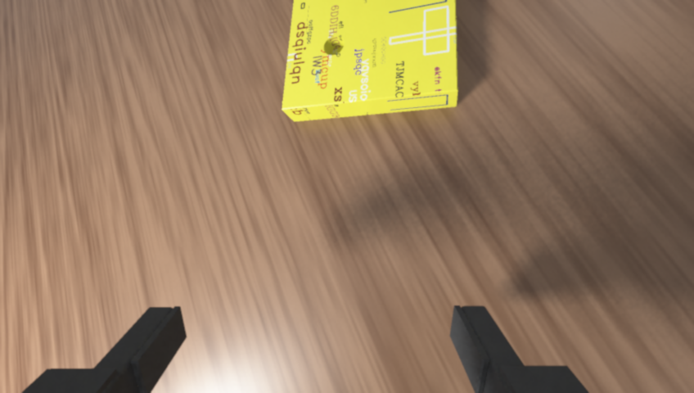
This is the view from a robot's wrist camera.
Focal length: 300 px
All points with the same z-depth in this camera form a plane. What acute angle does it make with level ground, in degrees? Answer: 21
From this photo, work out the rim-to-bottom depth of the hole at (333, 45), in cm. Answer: 0.9
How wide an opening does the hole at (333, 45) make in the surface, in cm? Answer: 1.3
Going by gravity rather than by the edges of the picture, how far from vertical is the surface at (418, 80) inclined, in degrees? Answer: 90
